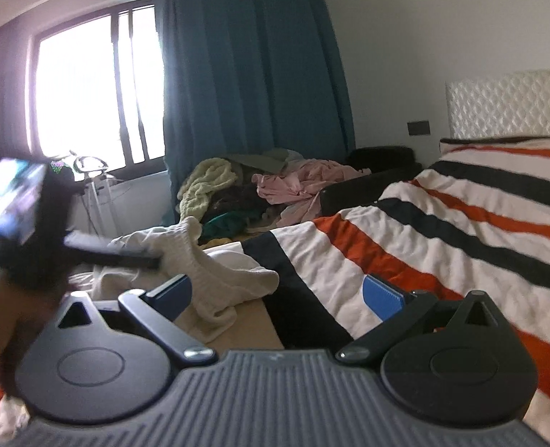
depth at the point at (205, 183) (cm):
138.7
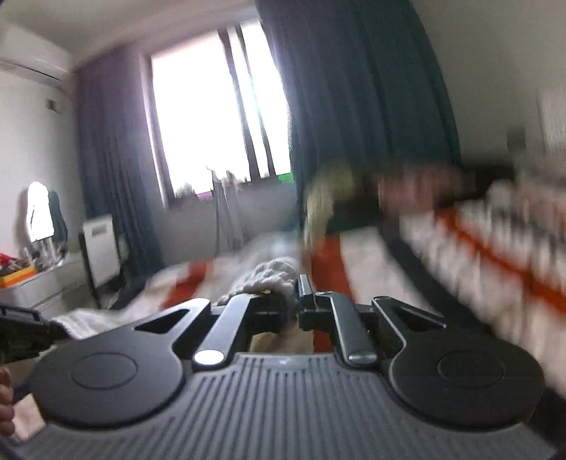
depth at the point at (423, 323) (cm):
7.3
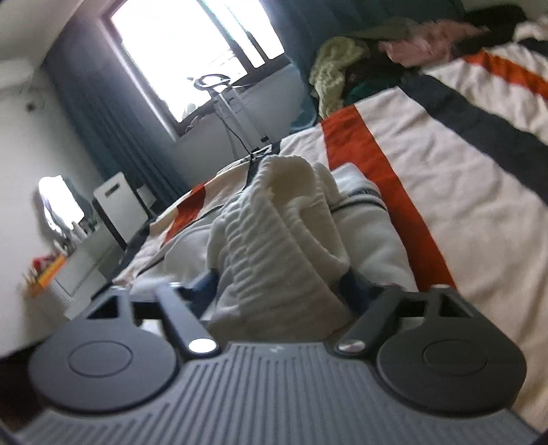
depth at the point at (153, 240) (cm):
59.2
